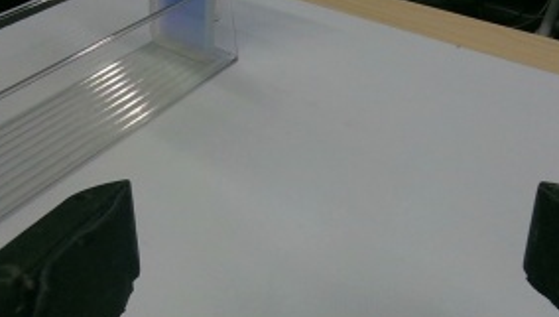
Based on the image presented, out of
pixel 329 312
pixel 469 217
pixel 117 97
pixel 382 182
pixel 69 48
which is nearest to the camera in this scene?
pixel 329 312

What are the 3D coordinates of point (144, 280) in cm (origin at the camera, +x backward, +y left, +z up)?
(-22.9, 7.2, -6.5)

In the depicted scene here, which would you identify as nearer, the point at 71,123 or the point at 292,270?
the point at 292,270

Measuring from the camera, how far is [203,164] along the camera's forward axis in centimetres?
28.9

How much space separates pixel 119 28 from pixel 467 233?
37.3 centimetres

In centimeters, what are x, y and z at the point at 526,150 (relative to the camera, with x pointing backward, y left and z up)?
(-27.5, -16.2, 0.5)

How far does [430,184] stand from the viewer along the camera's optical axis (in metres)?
0.261

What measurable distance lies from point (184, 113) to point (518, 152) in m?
0.238

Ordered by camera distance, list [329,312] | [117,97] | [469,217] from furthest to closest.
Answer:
[117,97]
[469,217]
[329,312]

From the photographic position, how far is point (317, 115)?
0.316 metres

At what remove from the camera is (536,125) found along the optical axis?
0.956 feet

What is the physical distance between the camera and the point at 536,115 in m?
0.299

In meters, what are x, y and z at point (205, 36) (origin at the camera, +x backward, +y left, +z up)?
(-0.358, 0.060, 0.100)

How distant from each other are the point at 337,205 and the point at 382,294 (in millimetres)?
61

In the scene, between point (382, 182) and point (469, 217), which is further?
point (382, 182)

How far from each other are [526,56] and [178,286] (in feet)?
1.180

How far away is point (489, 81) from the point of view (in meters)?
0.330

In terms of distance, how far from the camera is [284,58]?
0.376m

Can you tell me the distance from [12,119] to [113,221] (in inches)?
12.44

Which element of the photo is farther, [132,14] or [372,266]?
[132,14]

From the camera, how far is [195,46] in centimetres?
37.3

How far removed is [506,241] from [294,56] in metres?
0.229

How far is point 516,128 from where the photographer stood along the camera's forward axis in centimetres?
29.0
